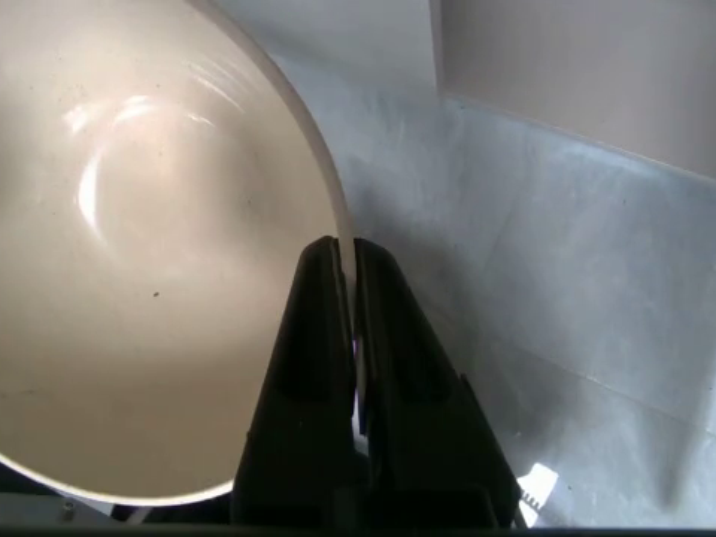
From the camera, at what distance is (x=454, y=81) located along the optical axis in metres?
0.552

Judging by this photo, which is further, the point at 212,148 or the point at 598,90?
the point at 598,90

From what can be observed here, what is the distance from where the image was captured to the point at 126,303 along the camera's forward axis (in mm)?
188

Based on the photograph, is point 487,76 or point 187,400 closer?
point 187,400

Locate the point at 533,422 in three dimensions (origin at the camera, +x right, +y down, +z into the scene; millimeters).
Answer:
(231, 205, 671)

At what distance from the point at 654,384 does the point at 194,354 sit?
2.088 ft

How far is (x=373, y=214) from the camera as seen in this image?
694 millimetres

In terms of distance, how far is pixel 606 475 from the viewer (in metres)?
0.656

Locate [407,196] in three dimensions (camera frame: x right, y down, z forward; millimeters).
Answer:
(67, -100, 684)

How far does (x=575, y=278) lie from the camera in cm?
65.2

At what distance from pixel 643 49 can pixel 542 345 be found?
14.01 inches

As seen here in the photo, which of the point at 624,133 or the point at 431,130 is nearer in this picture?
the point at 624,133

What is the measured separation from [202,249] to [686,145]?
517 mm

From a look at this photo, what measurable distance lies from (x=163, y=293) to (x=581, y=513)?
67.5 centimetres

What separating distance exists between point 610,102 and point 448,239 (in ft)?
0.801

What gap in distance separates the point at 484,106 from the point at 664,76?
0.171 meters

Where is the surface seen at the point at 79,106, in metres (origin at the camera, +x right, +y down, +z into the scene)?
(-0.102, -0.060, 0.170)

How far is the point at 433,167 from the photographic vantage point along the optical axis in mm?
675

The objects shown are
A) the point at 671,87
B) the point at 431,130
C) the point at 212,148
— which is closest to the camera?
the point at 212,148

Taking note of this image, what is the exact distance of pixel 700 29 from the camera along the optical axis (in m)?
0.506

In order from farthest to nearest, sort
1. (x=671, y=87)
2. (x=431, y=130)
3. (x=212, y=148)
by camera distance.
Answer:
1. (x=431, y=130)
2. (x=671, y=87)
3. (x=212, y=148)

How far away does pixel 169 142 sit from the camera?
0.570 ft

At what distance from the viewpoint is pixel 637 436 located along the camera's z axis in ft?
2.119
